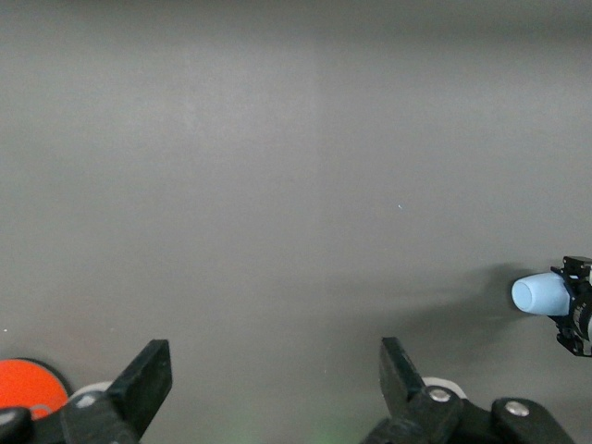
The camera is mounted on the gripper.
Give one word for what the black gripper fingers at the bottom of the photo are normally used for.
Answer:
Grasping
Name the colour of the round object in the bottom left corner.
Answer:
Bright orange
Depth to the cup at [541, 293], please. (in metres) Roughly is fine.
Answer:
0.56 meters.
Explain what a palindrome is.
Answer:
A palindrome is a word or phrase that reads the same forwards and backwards.
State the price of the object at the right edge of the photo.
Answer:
Can't tell from the photo
